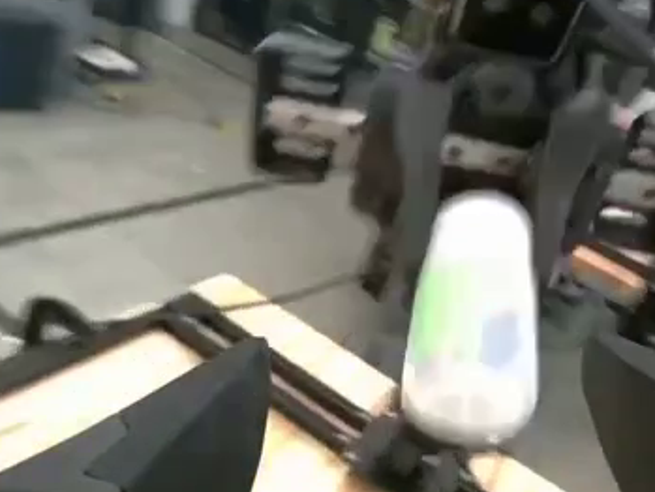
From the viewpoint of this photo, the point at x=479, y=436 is 14.8 centimetres away.
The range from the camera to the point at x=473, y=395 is 14.5 centimetres.
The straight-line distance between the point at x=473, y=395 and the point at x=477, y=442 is 1.4 centimetres.
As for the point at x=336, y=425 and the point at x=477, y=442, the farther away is the point at x=336, y=425.
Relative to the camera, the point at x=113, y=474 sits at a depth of 6.1 centimetres.
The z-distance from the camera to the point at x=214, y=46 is 552.6 centimetres.
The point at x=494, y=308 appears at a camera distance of 15.4 centimetres.
